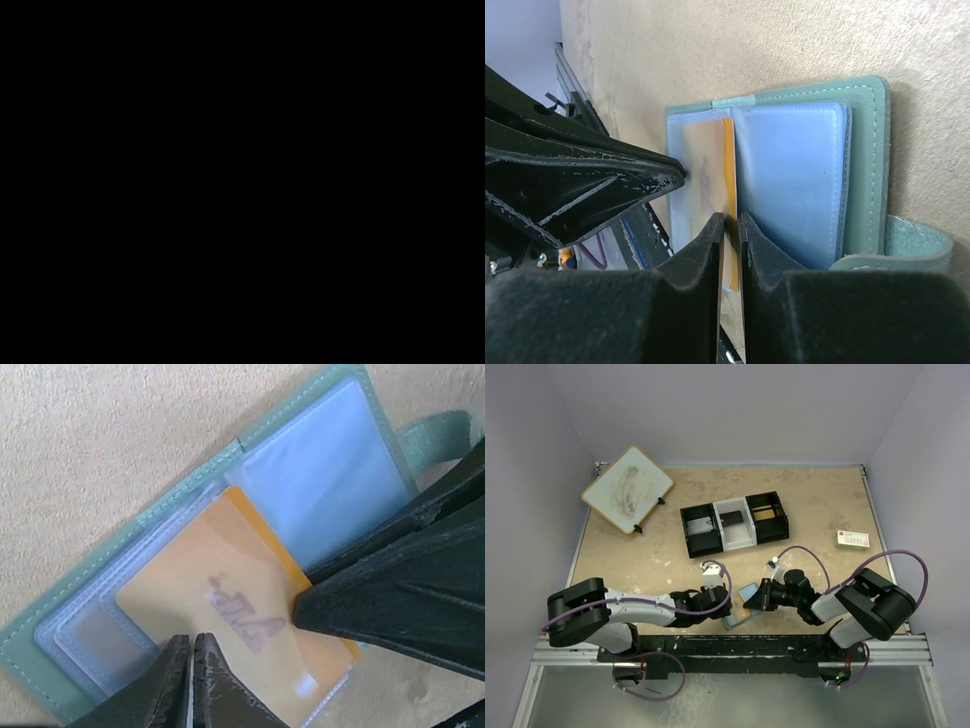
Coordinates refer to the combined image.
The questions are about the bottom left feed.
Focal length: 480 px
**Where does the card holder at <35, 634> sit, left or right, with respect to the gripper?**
left

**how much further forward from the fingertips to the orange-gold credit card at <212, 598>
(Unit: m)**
0.018

